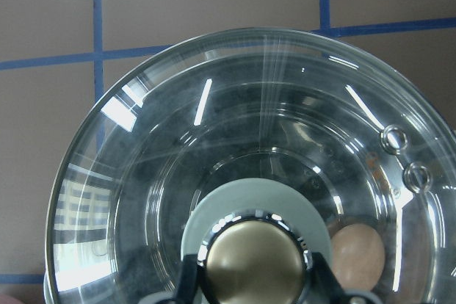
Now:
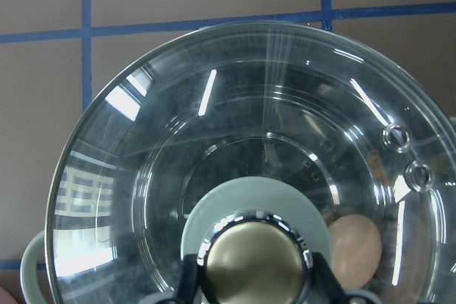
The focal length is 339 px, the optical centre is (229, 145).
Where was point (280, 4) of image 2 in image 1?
[281, 24]
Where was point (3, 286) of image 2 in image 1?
[23, 300]
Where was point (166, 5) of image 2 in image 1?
[172, 28]
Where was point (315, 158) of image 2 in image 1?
[318, 171]
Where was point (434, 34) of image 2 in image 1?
[430, 49]
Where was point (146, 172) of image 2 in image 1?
[158, 188]
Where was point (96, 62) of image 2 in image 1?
[107, 83]
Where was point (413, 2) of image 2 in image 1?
[409, 19]
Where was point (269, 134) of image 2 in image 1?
[274, 148]
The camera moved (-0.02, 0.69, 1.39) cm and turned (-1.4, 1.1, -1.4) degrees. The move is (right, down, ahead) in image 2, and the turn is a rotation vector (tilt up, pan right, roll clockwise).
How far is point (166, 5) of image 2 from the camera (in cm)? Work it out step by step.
Match in image 1: (172, 28)
Lens distortion: small
Without the rotation = (172, 28) rotated by (1.4, -1.1, 1.4) degrees = (168, 17)
Shift in y = 17 − 5 = 12 px
Pixels from centre = 17 − 145 = -128 px
Depth = (focal length × move down − pixels from centre × move ahead) ÷ shift = (339 × 0.69 − (-128) × 1.39) ÷ 12 = (233.91 − (-177.92)) ÷ 12 = 411.83 ÷ 12 = 34.3 cm
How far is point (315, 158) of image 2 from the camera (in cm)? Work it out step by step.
Match in image 1: (318, 171)
Lens distortion: small
Without the rotation = (318, 171) rotated by (1.4, -1.1, 1.4) degrees = (310, 165)
Shift in y = 165 − 158 = 7 px, too small to triangulate
Estimated depth ≈ 27.0 cm
